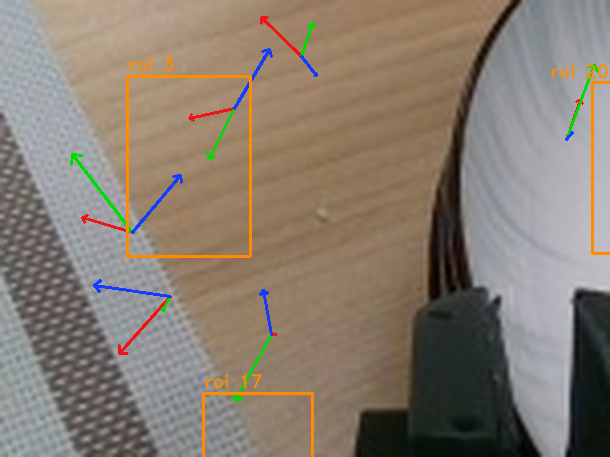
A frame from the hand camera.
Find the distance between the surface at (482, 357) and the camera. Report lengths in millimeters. The surface at (482, 357) lies at roughly 85 millimetres from the camera.
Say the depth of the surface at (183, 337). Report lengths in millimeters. From the lens, the surface at (183, 337) is about 163 millimetres away.
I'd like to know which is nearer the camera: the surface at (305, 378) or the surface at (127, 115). Depth-wise, of the surface at (305, 378) and the surface at (127, 115), the nearer is the surface at (305, 378).
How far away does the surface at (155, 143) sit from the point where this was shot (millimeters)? The distance from the camera to the surface at (155, 143) is 190 millimetres.
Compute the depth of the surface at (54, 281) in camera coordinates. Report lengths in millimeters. Along the camera's viewing axis, the surface at (54, 281) is 168 millimetres out.
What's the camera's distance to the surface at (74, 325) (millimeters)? Along the camera's viewing axis, the surface at (74, 325) is 163 millimetres out.
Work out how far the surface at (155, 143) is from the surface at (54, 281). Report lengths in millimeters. The actual distance between the surface at (155, 143) and the surface at (54, 281) is close to 38 millimetres.
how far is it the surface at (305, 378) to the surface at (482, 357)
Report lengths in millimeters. The real-world distance between the surface at (305, 378) and the surface at (482, 357) is approximately 78 millimetres.
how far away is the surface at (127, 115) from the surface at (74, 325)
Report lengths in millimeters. A straight line from the surface at (74, 325) to the surface at (127, 115) would be 52 millimetres long.
